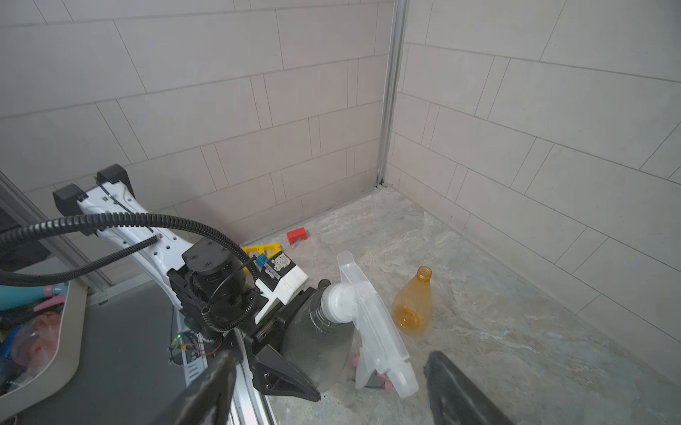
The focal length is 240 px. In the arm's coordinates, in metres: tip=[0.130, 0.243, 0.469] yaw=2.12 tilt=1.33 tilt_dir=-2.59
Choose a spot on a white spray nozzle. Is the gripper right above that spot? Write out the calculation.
White spray nozzle: pixel (369, 323)
Spot straight below the gripper: below the image
Gap right in the image ≈ 0.026 m
Gap up in the image ≈ 0.052 m
Image right, in the arm's axes = (cos(yaw), sin(yaw)) = (cos(2.12), sin(2.12)) = (-0.522, 0.853)
Image up, in the arm's axes = (-sin(yaw), cos(yaw)) = (-0.853, -0.522)
Move = gap right · image right + gap up · image up = 0.026 · (-0.522, 0.853) + 0.052 · (-0.853, -0.522) = (-0.058, -0.005) m
New position = tip + move = (0.130, 0.243) + (-0.058, -0.005) = (0.072, 0.238) m
Length of the move = √((-0.058)² + (-0.005)²) = 0.058 m
Lined up (within 0.02 m)? 0.058 ≥ 0.02, so no
